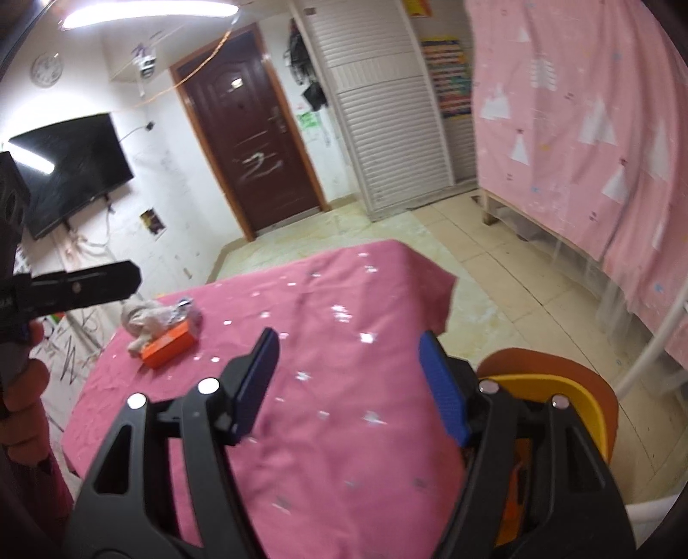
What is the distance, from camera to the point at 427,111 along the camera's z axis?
163.9 cm

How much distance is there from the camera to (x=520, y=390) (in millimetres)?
240

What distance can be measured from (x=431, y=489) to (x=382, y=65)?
2.041 meters

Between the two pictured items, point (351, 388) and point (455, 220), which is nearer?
point (351, 388)

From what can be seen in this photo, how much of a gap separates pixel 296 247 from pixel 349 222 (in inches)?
19.39

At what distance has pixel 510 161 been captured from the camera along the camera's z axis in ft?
3.546

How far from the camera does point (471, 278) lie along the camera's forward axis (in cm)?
126.3

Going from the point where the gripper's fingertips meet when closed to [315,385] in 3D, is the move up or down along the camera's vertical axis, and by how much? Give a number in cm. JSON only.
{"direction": "down", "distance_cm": 5.5}

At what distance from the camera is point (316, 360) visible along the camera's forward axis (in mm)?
217

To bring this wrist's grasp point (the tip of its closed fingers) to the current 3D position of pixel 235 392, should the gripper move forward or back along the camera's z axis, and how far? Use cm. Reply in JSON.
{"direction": "back", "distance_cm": 5.8}

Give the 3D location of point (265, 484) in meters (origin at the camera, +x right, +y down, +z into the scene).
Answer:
(-0.058, 0.148, 0.132)

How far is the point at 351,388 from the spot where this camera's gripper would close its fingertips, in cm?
7.6

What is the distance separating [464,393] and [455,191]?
2.225 m

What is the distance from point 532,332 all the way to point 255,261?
2.082 m

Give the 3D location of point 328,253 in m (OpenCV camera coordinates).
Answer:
(-0.026, -0.023, 0.348)

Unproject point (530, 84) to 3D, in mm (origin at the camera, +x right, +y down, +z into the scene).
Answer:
(813, -836, 740)

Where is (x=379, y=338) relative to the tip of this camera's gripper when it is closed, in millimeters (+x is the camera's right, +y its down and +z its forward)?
(25, 20, 87)

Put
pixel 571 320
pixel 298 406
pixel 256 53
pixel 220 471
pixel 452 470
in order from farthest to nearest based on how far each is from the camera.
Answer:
pixel 256 53, pixel 571 320, pixel 298 406, pixel 452 470, pixel 220 471

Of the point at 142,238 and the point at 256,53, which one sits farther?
the point at 256,53

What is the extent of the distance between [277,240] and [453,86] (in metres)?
2.052

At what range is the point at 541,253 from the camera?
1.186m

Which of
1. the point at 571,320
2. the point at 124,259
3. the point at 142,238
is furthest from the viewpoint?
the point at 142,238

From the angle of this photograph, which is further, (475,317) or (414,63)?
(414,63)

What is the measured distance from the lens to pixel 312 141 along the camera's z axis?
2.205m

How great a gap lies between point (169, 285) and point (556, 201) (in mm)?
2298

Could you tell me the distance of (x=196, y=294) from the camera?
1.277ft

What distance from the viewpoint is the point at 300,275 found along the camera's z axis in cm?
32.9
